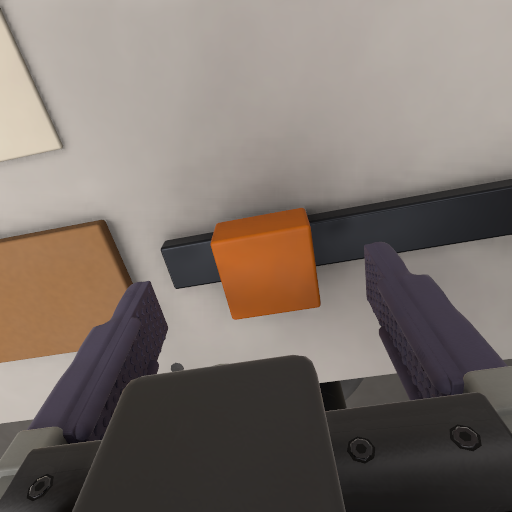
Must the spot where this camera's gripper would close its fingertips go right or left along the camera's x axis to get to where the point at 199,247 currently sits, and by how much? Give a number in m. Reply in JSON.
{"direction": "left", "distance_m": 0.034}

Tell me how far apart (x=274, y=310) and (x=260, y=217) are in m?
0.051

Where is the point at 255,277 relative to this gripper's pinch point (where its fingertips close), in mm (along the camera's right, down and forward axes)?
(-2, -4, 21)

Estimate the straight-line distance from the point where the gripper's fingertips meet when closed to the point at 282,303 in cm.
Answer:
3.3

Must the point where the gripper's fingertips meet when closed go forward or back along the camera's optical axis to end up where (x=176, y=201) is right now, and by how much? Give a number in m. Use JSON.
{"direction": "forward", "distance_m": 0.043}

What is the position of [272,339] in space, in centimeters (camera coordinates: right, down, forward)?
(1.2, 6.1, 25.0)

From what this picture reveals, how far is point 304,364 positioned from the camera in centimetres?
5.2

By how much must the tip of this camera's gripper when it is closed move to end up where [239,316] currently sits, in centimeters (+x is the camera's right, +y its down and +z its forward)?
(-1.1, 1.9, 3.3)

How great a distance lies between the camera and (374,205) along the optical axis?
19.4cm

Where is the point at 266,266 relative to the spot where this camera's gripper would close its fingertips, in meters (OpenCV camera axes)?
(0.004, -0.010, 0.018)

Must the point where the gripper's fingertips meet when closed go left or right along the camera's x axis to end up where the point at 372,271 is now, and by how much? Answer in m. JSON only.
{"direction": "right", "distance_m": 0.045}

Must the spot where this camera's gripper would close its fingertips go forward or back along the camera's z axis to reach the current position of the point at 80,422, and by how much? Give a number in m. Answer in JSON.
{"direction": "back", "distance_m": 0.066}

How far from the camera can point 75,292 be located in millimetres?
220

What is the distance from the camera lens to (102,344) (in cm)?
11.8

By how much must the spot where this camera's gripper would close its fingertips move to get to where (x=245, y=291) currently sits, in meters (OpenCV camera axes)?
(-0.007, 0.004, 0.025)

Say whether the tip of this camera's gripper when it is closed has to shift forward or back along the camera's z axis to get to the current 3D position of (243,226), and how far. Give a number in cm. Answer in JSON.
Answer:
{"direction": "forward", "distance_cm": 2.1}

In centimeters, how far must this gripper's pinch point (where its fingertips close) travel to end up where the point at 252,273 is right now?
2.1

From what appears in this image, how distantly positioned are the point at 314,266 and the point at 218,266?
4.9 centimetres

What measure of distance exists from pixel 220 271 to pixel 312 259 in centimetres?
4.7

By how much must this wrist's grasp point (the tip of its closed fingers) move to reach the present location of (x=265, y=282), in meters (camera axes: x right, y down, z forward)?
(0.003, -0.001, 0.022)
